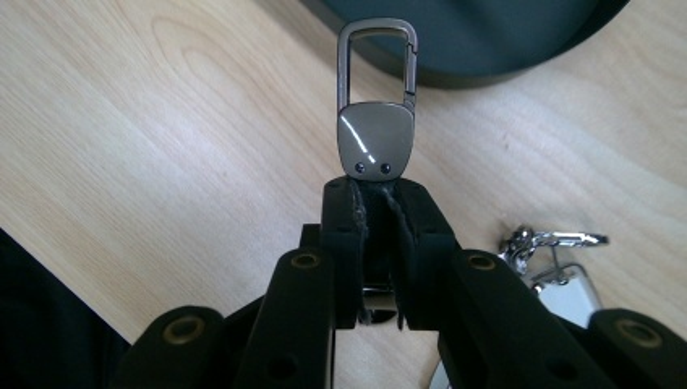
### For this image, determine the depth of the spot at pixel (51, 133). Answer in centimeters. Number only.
18.3

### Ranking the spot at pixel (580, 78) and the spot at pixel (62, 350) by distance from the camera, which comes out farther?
spot at pixel (62, 350)

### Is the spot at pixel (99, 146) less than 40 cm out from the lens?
Yes

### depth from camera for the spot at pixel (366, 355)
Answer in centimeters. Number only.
18.7

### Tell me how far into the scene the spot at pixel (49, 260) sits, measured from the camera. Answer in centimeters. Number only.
18.8

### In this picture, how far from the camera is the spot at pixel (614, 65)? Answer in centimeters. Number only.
17.1

